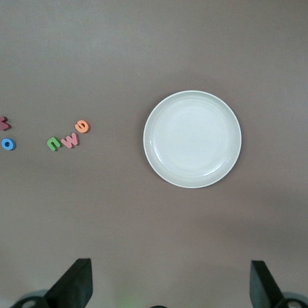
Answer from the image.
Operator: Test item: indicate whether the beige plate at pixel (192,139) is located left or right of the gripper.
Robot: Right
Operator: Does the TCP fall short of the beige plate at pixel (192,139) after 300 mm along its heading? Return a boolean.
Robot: True
